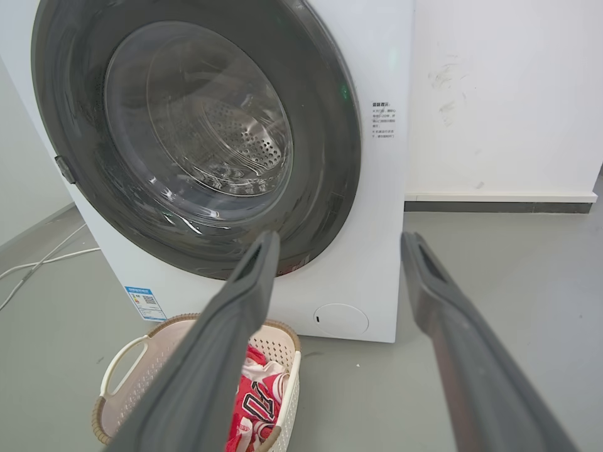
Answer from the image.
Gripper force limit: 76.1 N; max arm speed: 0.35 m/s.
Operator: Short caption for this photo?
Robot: Robot gripper facing a front-loading washer
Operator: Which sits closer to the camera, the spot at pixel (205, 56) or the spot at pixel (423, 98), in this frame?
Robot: the spot at pixel (205, 56)
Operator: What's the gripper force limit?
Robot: 76.1 N
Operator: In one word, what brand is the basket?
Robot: Unknown
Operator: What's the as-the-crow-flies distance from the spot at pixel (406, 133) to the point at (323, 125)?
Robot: 11.1 centimetres
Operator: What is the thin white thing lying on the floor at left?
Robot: A cable or hose
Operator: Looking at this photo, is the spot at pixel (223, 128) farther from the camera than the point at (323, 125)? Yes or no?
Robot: yes
